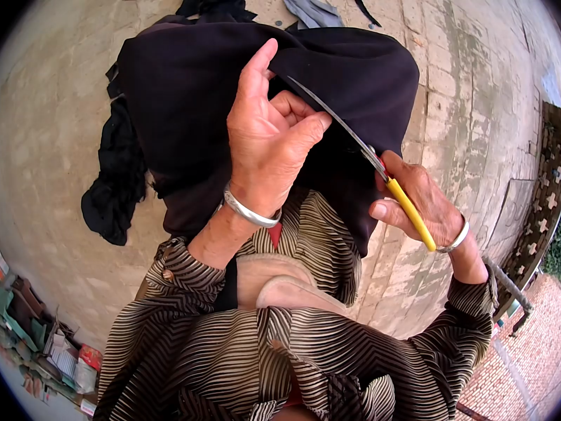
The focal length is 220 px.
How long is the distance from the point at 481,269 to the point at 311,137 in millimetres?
266

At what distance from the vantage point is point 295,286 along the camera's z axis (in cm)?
27.6

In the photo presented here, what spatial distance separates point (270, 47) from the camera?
0.147 meters

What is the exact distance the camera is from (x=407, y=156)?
0.744 meters

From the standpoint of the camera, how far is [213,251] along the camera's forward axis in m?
0.199

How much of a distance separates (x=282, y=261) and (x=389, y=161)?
0.182 m

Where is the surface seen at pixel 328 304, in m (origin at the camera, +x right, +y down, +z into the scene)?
(0.070, 0.141, 0.295)

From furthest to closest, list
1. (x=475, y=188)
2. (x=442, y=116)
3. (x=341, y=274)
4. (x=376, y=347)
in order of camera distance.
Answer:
(x=475, y=188), (x=442, y=116), (x=341, y=274), (x=376, y=347)

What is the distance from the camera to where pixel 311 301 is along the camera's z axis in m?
0.278

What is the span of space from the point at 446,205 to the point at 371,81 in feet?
0.488

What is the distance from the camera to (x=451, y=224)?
0.170 meters

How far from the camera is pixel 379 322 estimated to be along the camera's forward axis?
1.316 metres

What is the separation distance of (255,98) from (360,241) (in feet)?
0.925

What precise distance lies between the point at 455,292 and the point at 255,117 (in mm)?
335

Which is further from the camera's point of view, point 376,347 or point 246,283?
point 246,283

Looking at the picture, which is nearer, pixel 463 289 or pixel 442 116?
pixel 463 289

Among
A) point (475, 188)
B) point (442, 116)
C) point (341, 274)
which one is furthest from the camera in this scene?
point (475, 188)

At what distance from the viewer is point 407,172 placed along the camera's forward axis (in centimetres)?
18.9

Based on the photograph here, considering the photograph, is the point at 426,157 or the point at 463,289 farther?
the point at 426,157

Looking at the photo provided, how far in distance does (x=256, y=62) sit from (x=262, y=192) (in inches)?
4.23

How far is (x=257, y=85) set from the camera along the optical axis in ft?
0.488

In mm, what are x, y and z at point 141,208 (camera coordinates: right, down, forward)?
(-557, -8, 733)

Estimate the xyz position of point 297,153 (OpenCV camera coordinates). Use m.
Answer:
(0.013, -0.042, 0.155)
